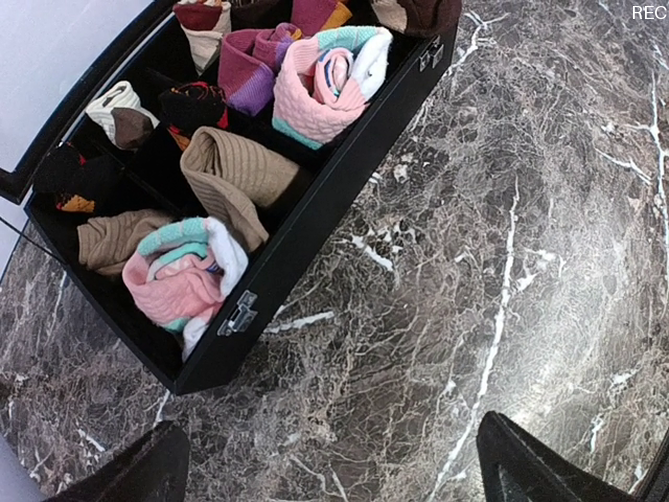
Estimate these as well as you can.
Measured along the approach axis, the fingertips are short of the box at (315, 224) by 15.8 cm.
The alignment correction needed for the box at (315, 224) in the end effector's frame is 1.0 cm left and 0.9 cm up.
